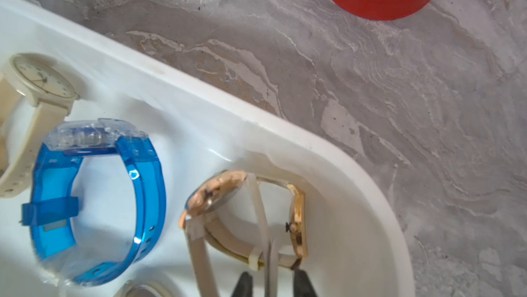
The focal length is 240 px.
**Tell me if the blue watch is wider than 100 mm.**
No.

**distance camera the blue watch
Report lengths in millimetres. A rough figure will do.**
About 114 mm from the camera.

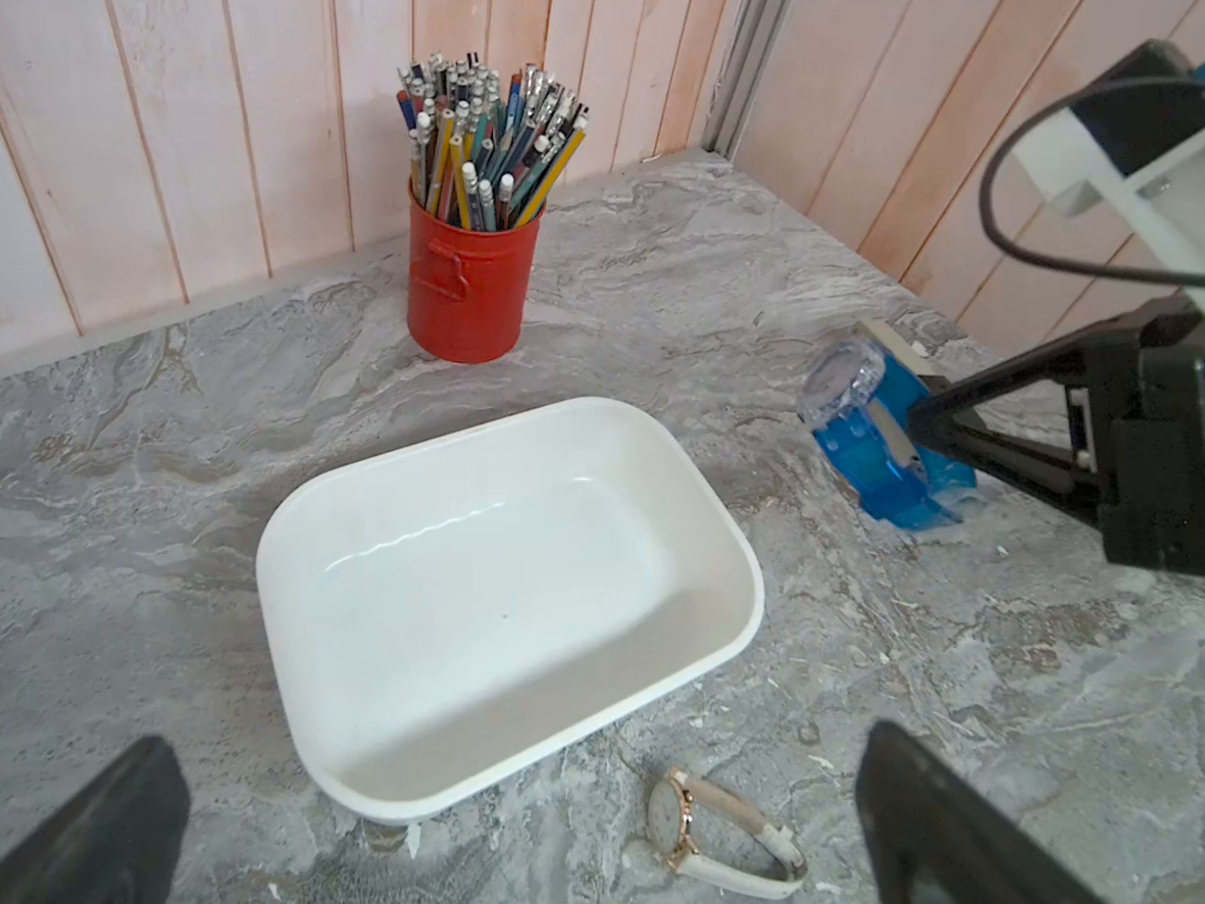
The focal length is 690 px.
**Tell me if the cream watch is wider than 30 mm.**
Yes.

**distance camera the white storage box
Report lengths in millimetres. A rough figure will do.**
About 400 mm from the camera.

